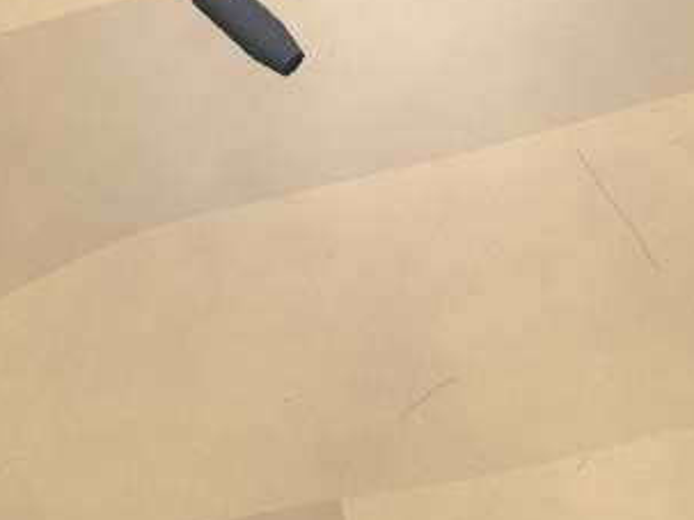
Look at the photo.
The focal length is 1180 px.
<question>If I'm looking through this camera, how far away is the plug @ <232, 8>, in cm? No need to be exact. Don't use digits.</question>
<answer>Twenty-two centimetres.</answer>
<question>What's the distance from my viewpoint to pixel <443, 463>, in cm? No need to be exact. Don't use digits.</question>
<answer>Twenty-one centimetres.</answer>
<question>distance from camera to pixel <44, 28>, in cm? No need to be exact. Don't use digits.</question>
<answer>Twenty-three centimetres.</answer>
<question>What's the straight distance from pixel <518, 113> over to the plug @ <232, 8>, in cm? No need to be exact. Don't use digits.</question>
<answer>Six centimetres.</answer>
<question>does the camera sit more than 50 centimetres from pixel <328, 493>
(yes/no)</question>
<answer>No.</answer>
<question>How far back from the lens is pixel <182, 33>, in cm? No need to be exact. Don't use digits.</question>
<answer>Twenty-three centimetres.</answer>
